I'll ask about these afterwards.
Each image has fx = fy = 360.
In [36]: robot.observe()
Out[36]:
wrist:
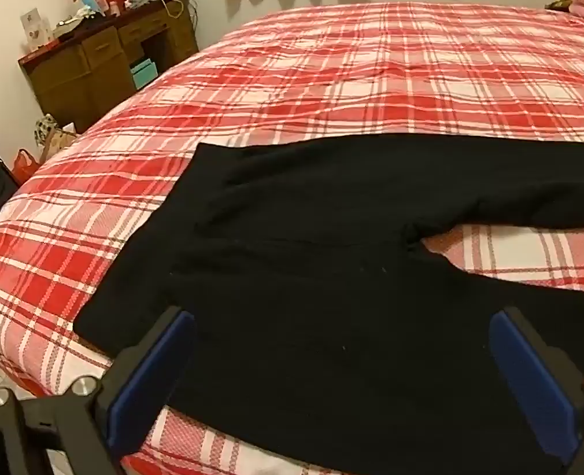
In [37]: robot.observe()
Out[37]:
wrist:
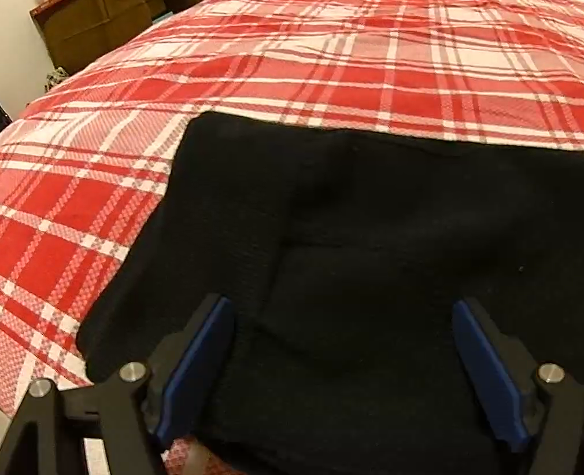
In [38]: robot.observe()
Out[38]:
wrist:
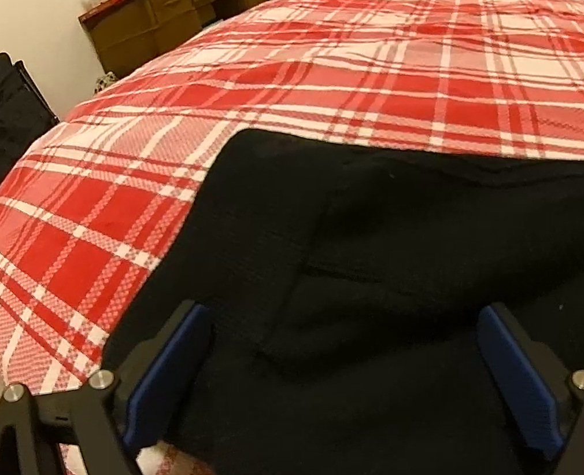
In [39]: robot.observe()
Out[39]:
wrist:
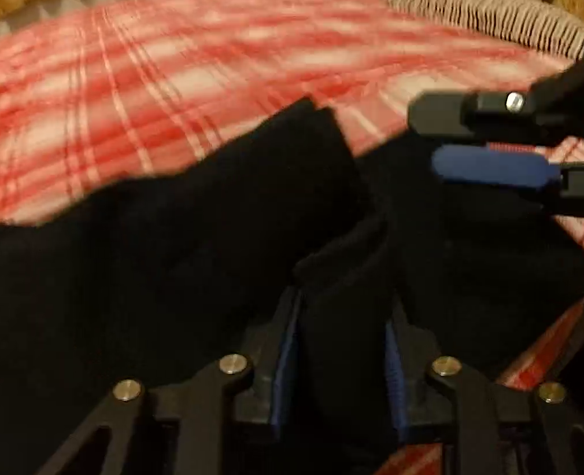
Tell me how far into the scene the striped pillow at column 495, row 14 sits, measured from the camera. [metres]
around 0.552 m
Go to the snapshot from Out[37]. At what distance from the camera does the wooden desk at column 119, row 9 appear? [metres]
around 1.177 m
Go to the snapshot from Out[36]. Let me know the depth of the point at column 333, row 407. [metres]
around 0.180 m
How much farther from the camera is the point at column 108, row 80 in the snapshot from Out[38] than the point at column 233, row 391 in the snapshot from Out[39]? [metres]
1.420 m
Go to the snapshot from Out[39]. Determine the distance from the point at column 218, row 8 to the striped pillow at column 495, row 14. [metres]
around 0.604 m
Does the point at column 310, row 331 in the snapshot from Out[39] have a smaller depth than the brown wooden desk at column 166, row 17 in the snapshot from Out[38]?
yes
